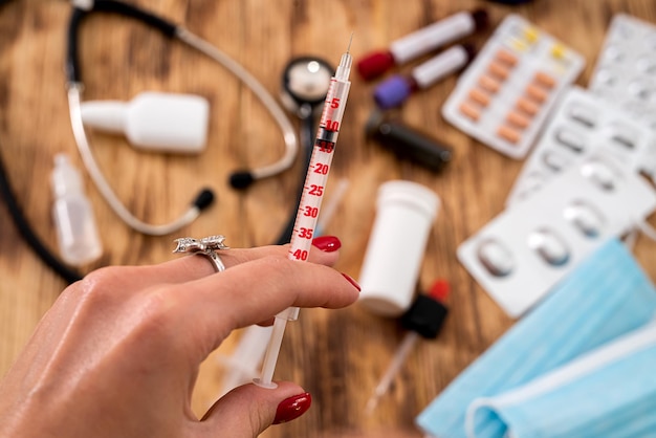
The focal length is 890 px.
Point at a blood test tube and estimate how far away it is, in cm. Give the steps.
Location: (422, 42)
Opposite edges: (357, 70), (486, 13)
Apparent span = √((486 - 357)² + (70 - 13)²) = 141 px
Physical span ≈ 9.4 cm
Distance = focal length × physical span / apparent span = 890 × 9.4 / 141 = 59.3 cm
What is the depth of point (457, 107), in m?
0.581
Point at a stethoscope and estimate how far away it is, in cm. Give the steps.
Location: (305, 107)
Opposite edges: (288, 241), (309, 57)
Apparent span = √((309 - 288)² + (241 - 57)²) = 185 px
Physical span ≈ 11.5 cm
Distance = focal length × physical span / apparent span = 890 × 11.5 / 185 = 55.3 cm
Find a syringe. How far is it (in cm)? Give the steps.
Location: (310, 201)
Opposite edges: (263, 387), (351, 35)
Apparent span = √((351 - 263)² + (387 - 35)²) = 363 px
Physical span ≈ 15.9 cm
Distance = focal length × physical span / apparent span = 890 × 15.9 / 363 = 39.0 cm
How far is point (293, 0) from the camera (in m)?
0.596
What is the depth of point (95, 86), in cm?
55.4
